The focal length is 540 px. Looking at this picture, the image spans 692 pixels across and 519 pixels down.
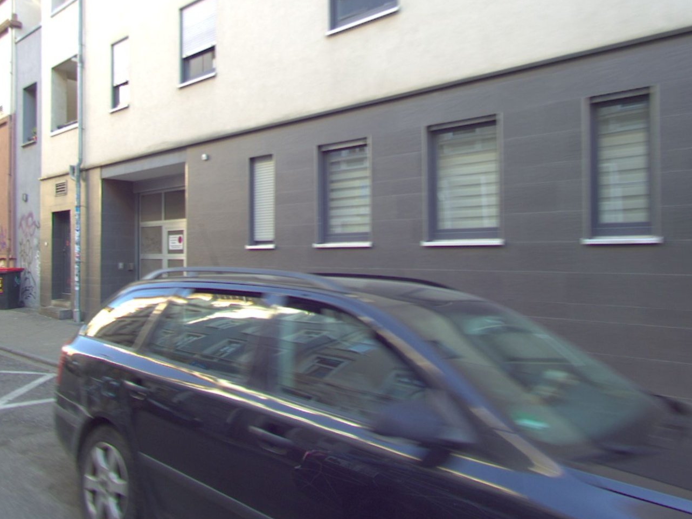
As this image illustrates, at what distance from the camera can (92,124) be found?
11392mm

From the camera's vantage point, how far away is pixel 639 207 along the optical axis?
5246 mm

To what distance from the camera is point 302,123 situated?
24.8ft

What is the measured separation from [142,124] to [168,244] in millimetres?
2442

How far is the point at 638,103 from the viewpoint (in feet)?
17.7

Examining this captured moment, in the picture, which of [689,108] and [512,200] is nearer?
[689,108]

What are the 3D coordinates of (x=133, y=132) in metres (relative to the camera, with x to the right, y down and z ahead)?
(-4.26, -2.48, 10.39)

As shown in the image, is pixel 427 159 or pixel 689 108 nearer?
pixel 689 108

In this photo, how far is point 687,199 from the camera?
485 cm

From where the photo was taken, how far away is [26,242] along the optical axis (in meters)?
13.8

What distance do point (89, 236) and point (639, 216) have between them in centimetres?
1041

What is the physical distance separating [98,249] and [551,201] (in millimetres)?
9283

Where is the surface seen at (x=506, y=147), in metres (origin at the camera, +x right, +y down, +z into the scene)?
(1.69, -1.16, 5.80)

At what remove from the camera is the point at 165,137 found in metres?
9.67

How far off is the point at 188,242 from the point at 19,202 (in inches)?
268

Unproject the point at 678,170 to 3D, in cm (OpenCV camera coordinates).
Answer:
(288, -76, 488)

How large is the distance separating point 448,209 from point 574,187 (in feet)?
5.11

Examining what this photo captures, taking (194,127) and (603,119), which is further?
(194,127)

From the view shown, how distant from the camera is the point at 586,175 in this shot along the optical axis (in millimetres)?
5329

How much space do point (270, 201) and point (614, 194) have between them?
4629 millimetres

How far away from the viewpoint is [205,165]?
8.94 metres

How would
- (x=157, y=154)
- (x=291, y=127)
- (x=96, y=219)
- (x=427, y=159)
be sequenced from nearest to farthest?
(x=427, y=159), (x=291, y=127), (x=157, y=154), (x=96, y=219)

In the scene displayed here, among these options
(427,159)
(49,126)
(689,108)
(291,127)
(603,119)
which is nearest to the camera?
(689,108)
